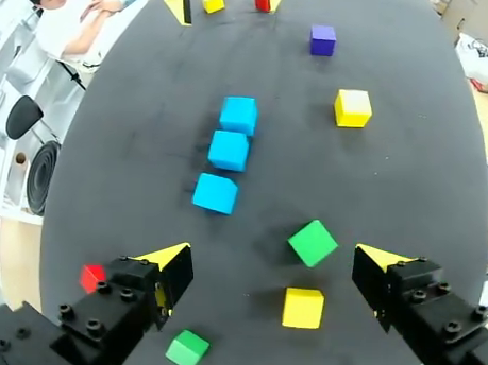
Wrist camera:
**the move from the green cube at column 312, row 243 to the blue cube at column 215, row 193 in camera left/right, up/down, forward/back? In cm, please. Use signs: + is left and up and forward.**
(8.3, 4.0, 1.8)

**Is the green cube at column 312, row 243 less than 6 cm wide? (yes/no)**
yes

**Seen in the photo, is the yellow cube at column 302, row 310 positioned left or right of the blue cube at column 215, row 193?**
right

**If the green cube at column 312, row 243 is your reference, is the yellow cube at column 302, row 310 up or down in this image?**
down

